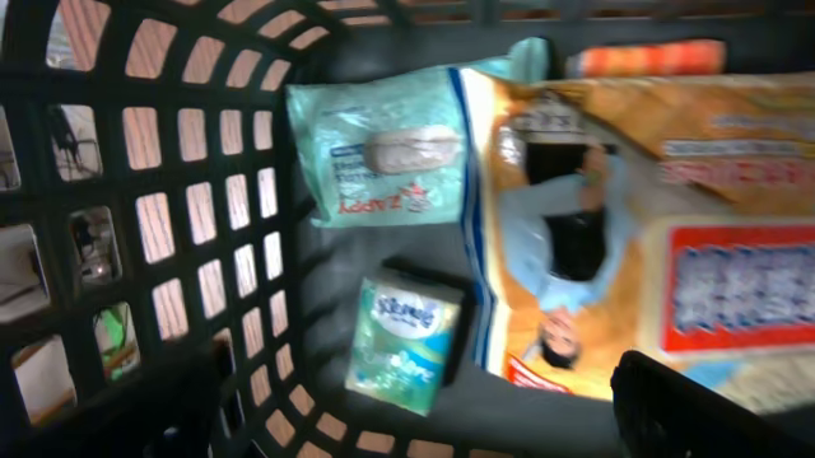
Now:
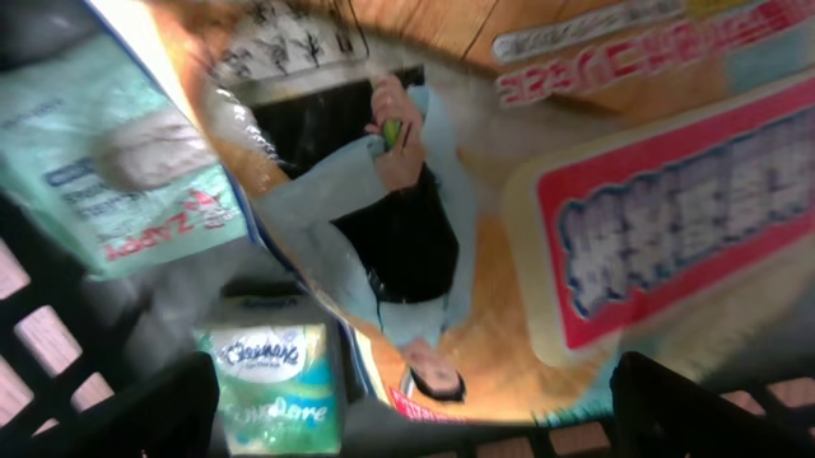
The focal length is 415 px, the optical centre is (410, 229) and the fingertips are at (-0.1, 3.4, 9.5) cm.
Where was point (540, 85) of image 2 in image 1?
[685, 174]
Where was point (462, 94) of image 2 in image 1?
[637, 166]
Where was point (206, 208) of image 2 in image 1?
[415, 197]
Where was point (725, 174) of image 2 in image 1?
[807, 268]
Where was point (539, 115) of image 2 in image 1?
[680, 190]
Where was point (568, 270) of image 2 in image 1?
[675, 293]
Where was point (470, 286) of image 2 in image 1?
[610, 281]
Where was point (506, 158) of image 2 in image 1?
[653, 210]
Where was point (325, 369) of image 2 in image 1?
[446, 341]
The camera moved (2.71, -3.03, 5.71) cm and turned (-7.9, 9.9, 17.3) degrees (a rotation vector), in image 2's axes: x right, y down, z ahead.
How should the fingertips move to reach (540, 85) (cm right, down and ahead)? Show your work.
Same point in image 1: (685, 174)
Lens distortion: small, but the point shifts too little to triangulate reliably
Depth ~ 8.1 cm
Right of the camera = (x - centre x) * depth / focal length = (540 - 410) * 8.1 / 415 = 2.5 cm
Down from the camera = (y - centre y) * depth / focal length = (85 - 229) * 8.1 / 415 = -2.8 cm
Offset = (right, down, depth) - fingertips = (2.5, -2.8, 8.1) - (-0.1, 3.4, 9.5) = (2.6, -6.2, -1.4) cm
Between the fingers? no
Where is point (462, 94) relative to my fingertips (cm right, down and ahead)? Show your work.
Same point in image 1: (637, 166)
Lens distortion: small
With the camera's turn undone = (637, 166) rotated by (7.9, -9.9, -17.3) degrees = (523, 60)
Parallax in x = 523 - 462 = 61 px
Pixels from centre = 523 - 410 = 113 px
Depth = (focal length * move right - pixels from centre * move ahead) / parallax = (415 * 2.71 - 113 * 5.71) / 61 = (1124.65 - 645.23) / 61 = 479.42 / 61 = 7.9 cm
Right of the camera = (x - centre x) * depth / focal length = (462 - 410) * 7.9 / 415 = 1.0 cm
Down from the camera = (y - centre y) * depth / focal length = (94 - 229) * 7.9 / 415 = -2.6 cm
Offset = (right, down, depth) - fingertips = (1.0, -2.6, 7.9) - (-0.1, 3.4, 9.5) = (1.1, -6.0, -1.6) cm
Between the fingers? no
